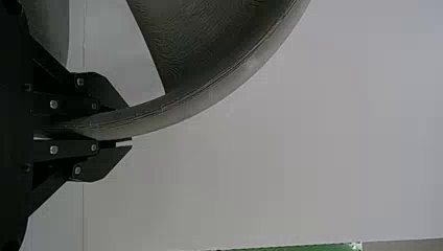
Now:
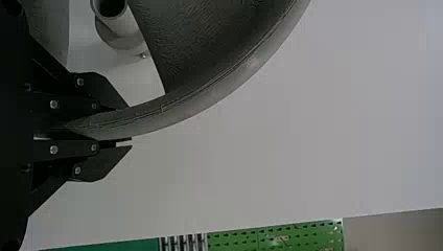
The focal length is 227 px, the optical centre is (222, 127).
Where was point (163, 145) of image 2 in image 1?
[227, 159]
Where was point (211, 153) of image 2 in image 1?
[273, 169]
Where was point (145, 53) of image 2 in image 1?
hidden
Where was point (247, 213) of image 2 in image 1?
[306, 230]
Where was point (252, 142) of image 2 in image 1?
[313, 160]
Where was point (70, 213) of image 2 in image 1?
[135, 222]
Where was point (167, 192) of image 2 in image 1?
[229, 206]
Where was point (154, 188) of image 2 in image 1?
[216, 201]
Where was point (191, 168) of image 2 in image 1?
[254, 183]
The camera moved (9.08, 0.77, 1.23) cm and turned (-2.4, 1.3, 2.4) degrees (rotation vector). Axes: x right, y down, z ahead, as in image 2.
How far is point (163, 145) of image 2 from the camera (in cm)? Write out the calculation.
Match in image 1: (227, 159)
Lens distortion: small
Corrected for the turn = (227, 159) rotated by (2.4, -1.3, -2.4) degrees = (223, 149)
Parallax in x = 223 - 163 = 60 px
Pixels from centre = 223 - 222 = 1 px
Depth = (focal length * move right - pixels from centre * move ahead) / parallax = (227 * 9.08 - 1 * 1.23) / 60 = (2061.16 - 1.23) / 60 = 2059.93 / 60 = 34.3 cm
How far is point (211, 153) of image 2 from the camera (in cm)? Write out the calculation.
Match in image 1: (273, 169)
Lens distortion: small
Corrected for the turn = (273, 169) rotated by (2.4, -1.3, -2.4) degrees = (269, 157)
Parallax in x = 269 - 211 = 58 px
Pixels from centre = 269 - 222 = 47 px
Depth = (focal length * move right - pixels from centre * move ahead) / parallax = (227 * 9.08 - 47 * 1.23) / 58 = (2061.16 - 57.81) / 58 = 2003.35 / 58 = 34.5 cm
